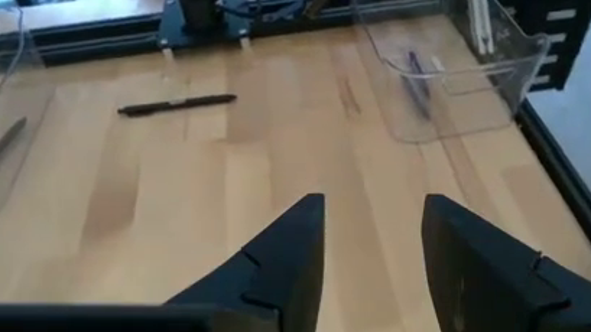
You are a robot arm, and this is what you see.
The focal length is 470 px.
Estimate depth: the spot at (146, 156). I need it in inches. 21.3 inches
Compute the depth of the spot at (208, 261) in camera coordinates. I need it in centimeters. 44.6 centimeters
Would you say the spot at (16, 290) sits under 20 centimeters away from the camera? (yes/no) No
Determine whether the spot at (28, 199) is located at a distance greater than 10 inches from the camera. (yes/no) Yes
